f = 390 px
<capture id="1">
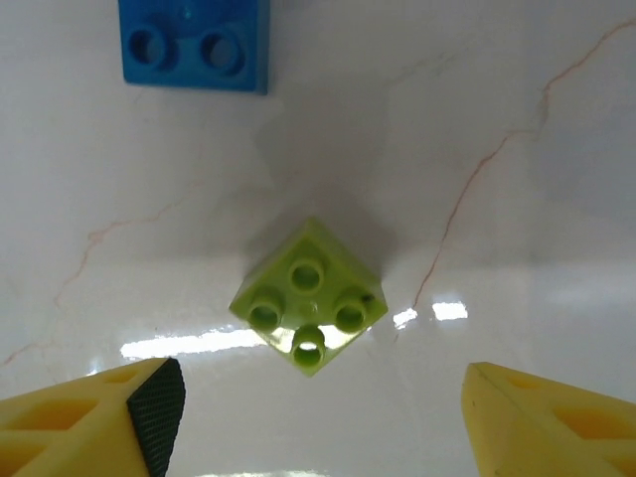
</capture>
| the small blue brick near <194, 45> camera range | 8.8 cm |
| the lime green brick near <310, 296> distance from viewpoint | 10.4 cm |
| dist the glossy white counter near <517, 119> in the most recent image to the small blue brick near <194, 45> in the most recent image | 8.6 cm |
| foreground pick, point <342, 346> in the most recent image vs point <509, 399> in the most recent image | Point <509, 399> in the most recent image |
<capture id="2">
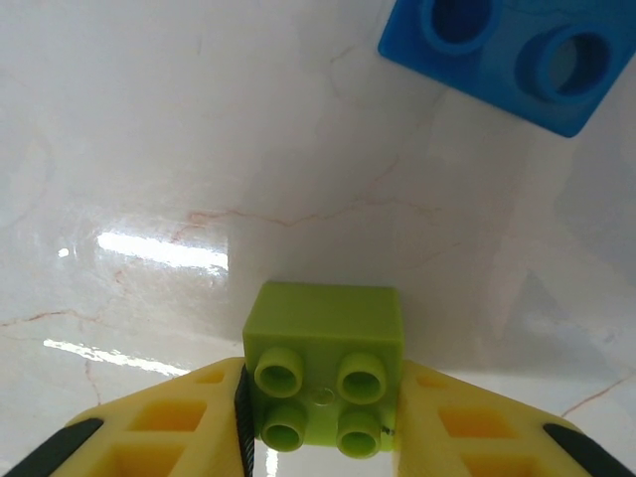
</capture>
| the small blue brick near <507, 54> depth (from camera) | 5.1 cm |
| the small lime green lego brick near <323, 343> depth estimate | 7.7 cm |
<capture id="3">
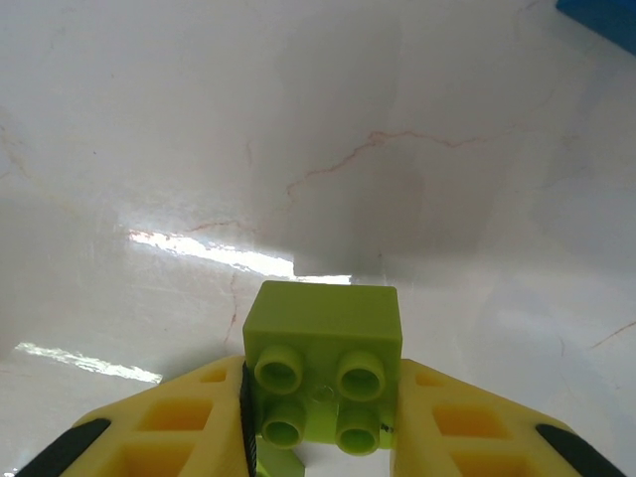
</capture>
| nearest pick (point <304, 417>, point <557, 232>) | Point <304, 417> |
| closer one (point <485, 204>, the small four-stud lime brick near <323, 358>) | The small four-stud lime brick near <323, 358> |
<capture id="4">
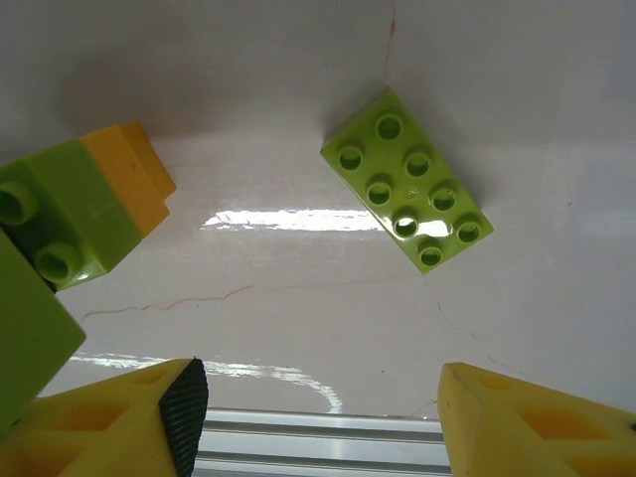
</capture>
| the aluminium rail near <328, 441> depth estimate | 23.4 cm |
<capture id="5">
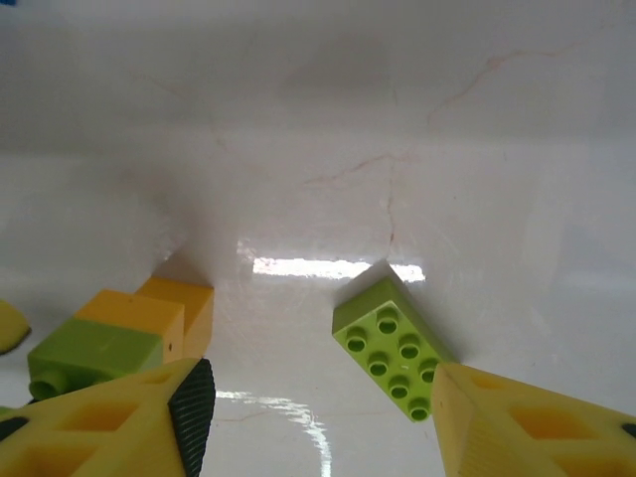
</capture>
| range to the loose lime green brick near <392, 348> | 16.9 cm |
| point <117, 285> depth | 19.1 cm |
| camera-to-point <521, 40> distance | 13.7 cm |
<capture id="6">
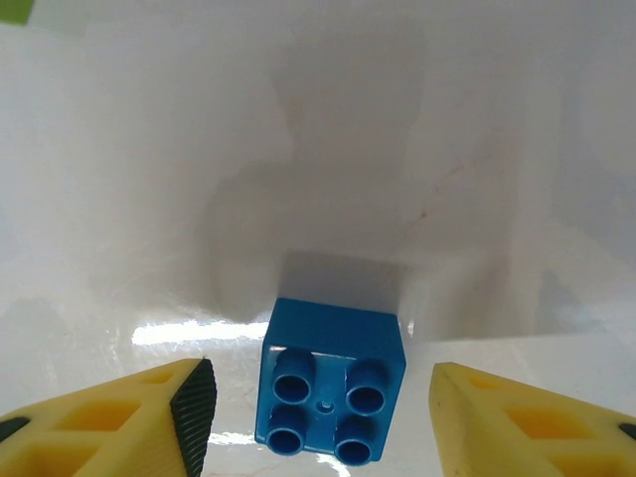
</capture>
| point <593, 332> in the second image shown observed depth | 8.9 cm |
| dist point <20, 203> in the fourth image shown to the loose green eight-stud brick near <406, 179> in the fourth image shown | 11.2 cm |
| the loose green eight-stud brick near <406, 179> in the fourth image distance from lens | 13.7 cm |
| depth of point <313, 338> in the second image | 7.6 cm |
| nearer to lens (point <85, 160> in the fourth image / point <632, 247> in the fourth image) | Point <85, 160> in the fourth image |
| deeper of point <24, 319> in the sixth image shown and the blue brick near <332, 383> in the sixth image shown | Point <24, 319> in the sixth image shown |
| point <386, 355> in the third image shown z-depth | 7.7 cm |
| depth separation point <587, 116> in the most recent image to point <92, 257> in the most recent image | 2.1 cm |
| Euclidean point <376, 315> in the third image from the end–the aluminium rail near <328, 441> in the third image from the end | 9.9 cm |
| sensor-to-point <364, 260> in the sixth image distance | 9.5 cm |
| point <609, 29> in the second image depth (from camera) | 4.8 cm |
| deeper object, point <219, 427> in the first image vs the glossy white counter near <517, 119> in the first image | Point <219, 427> in the first image |
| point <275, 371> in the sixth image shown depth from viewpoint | 8.5 cm |
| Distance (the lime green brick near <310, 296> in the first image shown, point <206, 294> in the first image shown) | 4.1 cm |
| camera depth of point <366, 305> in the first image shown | 10.4 cm |
